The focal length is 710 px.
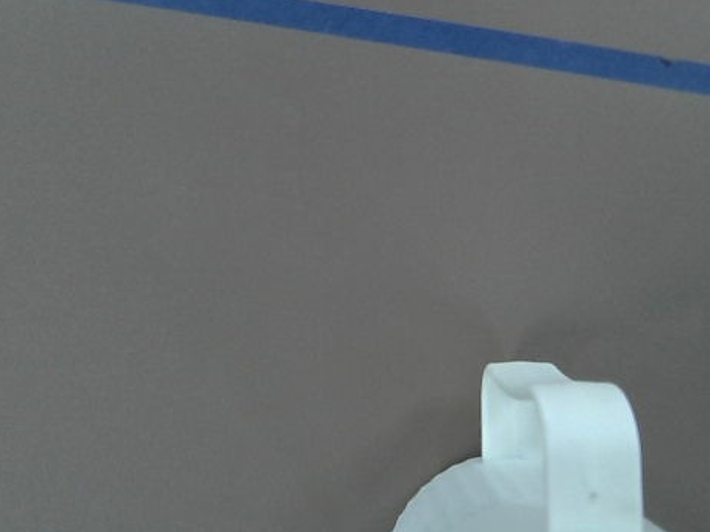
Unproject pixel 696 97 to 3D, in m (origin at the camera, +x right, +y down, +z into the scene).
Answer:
(0.107, -0.053, 0.224)

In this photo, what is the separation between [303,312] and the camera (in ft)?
0.721

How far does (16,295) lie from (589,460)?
0.573 ft

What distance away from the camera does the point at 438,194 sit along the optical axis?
0.222 meters

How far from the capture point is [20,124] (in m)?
0.224

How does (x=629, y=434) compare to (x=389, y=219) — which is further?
(x=389, y=219)

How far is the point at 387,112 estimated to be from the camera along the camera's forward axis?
22.4cm

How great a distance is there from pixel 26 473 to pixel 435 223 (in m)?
0.147

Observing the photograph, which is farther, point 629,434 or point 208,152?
point 208,152

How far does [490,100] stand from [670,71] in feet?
0.189

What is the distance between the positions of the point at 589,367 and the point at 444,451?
0.169 feet

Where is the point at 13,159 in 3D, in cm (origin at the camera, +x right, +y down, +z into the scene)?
(-10.7, -3.3, 22.3)

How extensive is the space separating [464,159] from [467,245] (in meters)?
0.027

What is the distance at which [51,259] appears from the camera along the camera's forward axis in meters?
0.221

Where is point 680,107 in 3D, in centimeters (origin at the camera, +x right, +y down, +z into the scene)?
(10.2, -5.0, 22.3)

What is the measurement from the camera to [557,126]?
22.3 cm

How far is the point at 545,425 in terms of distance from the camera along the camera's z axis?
0.139m

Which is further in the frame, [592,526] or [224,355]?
[224,355]

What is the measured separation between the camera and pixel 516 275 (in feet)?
0.722

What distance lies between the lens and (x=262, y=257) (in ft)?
0.725

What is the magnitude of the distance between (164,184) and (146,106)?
0.025 meters
